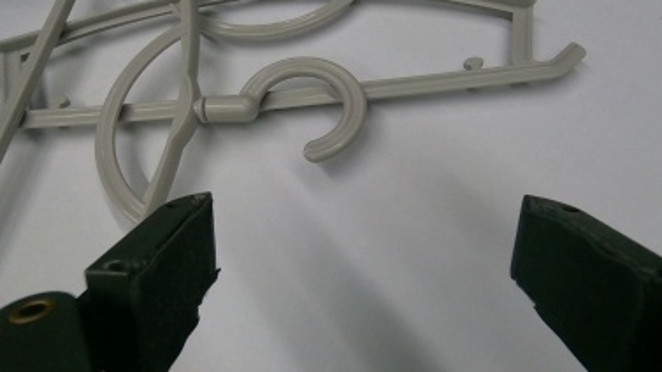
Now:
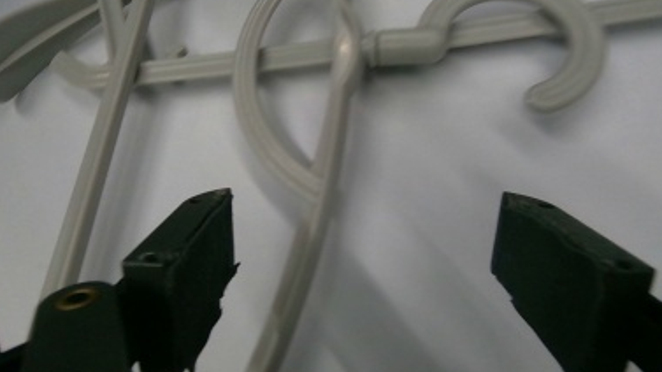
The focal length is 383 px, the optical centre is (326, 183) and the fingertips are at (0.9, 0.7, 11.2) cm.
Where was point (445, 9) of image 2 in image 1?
[259, 83]
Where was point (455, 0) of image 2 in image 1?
[268, 76]
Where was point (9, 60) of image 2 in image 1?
out of view
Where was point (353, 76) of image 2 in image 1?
[183, 130]
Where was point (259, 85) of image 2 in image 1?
[122, 132]
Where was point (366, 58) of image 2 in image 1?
[197, 117]
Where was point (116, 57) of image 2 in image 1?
[6, 105]
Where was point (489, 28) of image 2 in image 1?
[297, 96]
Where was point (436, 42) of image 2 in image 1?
[247, 107]
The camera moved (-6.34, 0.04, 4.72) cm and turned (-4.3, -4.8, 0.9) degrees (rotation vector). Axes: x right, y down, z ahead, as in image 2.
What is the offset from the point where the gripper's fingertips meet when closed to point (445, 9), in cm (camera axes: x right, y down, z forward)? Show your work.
Match in image 1: (259, 83)
Lens distortion: small
Corrected for the turn = (259, 83) rotated by (4.3, 4.8, -0.9) degrees = (289, 54)
Disparity in x = 289 − 445 = -156 px
Pixels from centre = 289 − 326 = -37 px
Depth = (focal length × move right − pixels from centre × move ahead) / disparity = (383 × (-6.34) − (-37) × 4.72) / (-156) = (-2428.22 − (-174.64)) / (-156) = -2253.58 / (-156) = 14.4 cm
Right of the camera = (x − centre x) × depth / focal length = (445 − 326) × 14.4 / 383 = 4.5 cm
Down from the camera = (y − centre y) × depth / focal length = (9 − 183) × 14.4 / 383 = -6.5 cm
Offset = (right, down, depth) − fingertips = (4.5, -6.5, 14.4) − (0.9, 0.7, 11.2) = (3.6, -7.2, 3.2) cm
If I closed now, would that point be between the fingertips? no
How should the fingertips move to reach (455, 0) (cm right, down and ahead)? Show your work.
Match in image 1: (268, 76)
Lens distortion: small
Corrected for the turn = (268, 76) rotated by (4.3, 4.8, -0.9) degrees = (298, 46)
Disparity in x = 298 − 455 = -157 px
Pixels from centre = 298 − 326 = -28 px
Depth = (focal length × move right − pixels from centre × move ahead) / disparity = (383 × (-6.34) − (-28) × 4.72) / (-157) = (-2428.22 − (-132.16)) / (-157) = -2296.06 / (-157) = 14.6 cm
Right of the camera = (x − centre x) × depth / focal length = (455 − 326) × 14.6 / 383 = 4.9 cm
Down from the camera = (y − centre y) × depth / focal length = (0 − 183) × 14.6 / 383 = -7.0 cm
Offset = (right, down, depth) − fingertips = (4.9, -7.0, 14.6) − (0.9, 0.7, 11.2) = (4.0, -7.7, 3.4) cm
If I closed now, would that point be between the fingertips? no
